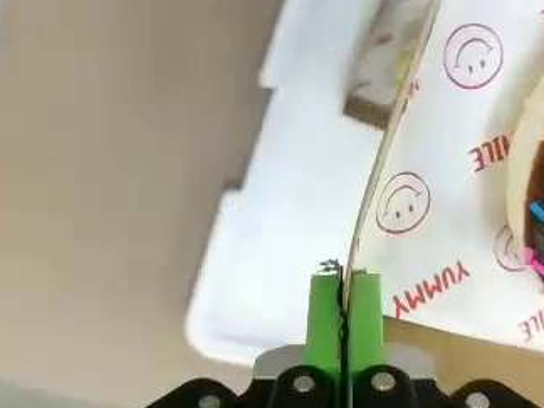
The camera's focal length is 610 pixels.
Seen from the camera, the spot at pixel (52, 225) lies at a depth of 56 cm.
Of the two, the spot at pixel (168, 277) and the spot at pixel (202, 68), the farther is the spot at pixel (168, 277).
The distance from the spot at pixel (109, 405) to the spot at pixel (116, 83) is 37 cm.
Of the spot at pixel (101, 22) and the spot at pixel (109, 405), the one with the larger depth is the spot at pixel (109, 405).
